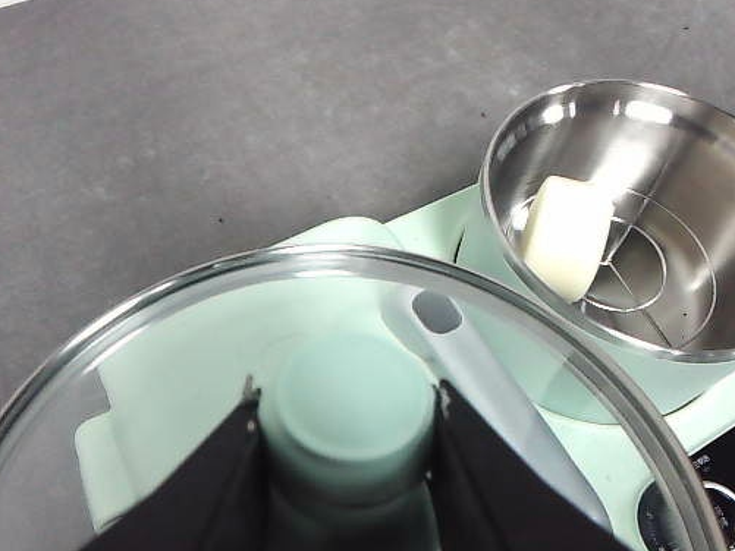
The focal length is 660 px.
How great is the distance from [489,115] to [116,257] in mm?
302

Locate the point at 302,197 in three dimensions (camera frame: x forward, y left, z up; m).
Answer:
(0.474, 0.046, 0.056)

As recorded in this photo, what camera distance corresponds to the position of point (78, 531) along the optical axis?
30.6cm

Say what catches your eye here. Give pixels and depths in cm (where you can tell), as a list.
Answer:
- glass lid (354, 409)
- smooth oblong bun (565, 236): 32.7 cm

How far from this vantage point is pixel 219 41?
54.9 centimetres

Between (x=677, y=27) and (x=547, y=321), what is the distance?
53.7cm

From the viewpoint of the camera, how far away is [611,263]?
37.7 cm

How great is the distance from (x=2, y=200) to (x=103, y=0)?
21.9cm

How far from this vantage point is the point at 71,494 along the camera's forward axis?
0.998ft

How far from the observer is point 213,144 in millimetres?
493

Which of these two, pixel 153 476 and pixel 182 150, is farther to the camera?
pixel 182 150

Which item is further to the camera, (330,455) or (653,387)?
(653,387)

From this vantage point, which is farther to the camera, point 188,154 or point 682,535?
point 188,154

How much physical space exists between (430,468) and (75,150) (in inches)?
17.82

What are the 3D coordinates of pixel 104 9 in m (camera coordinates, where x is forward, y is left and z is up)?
(0.559, 0.225, 0.228)

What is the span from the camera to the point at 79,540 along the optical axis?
304mm

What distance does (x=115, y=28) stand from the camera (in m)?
0.548

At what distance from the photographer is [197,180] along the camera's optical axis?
474 millimetres
